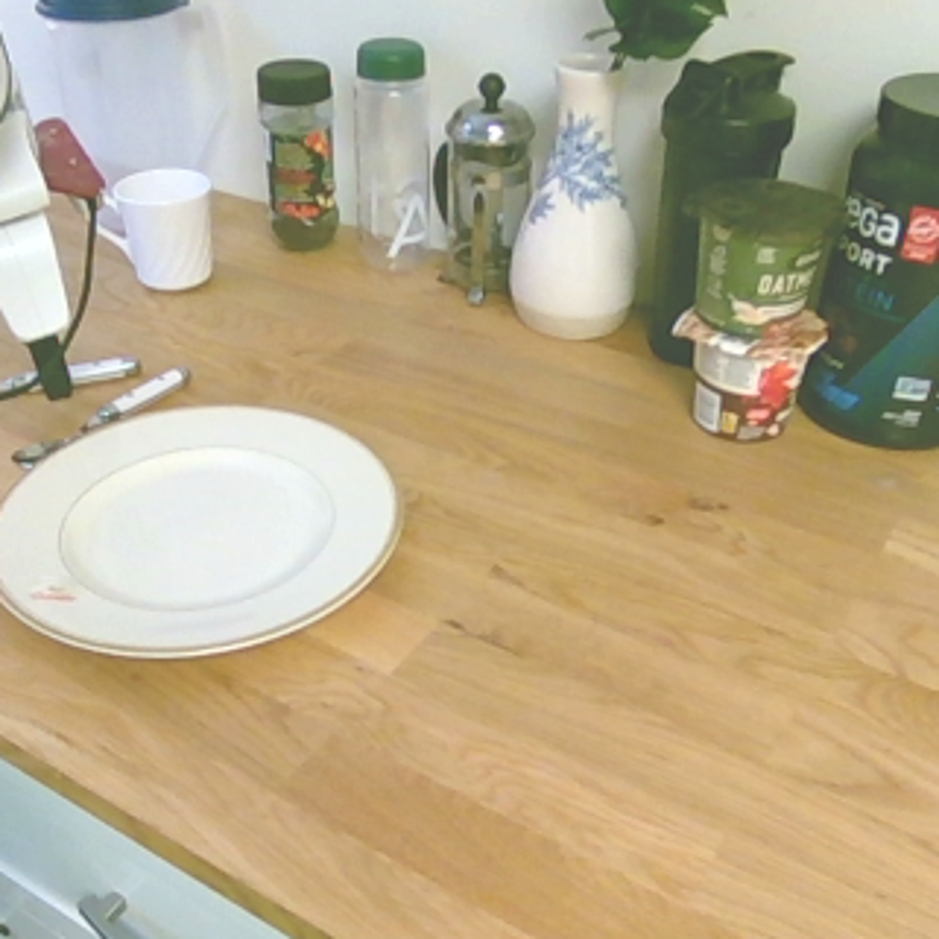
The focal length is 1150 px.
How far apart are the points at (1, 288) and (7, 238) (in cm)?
3.0
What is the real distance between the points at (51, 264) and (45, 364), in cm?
11.3
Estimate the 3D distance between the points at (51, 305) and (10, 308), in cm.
2.5
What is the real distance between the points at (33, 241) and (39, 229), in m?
0.008
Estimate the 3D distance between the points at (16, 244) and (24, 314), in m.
0.045
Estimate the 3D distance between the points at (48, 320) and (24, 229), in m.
0.058
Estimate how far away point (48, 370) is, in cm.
81.1
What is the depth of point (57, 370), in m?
0.815
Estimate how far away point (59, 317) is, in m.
0.731
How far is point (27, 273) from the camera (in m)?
0.704
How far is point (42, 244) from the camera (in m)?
0.700
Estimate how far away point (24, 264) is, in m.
0.700
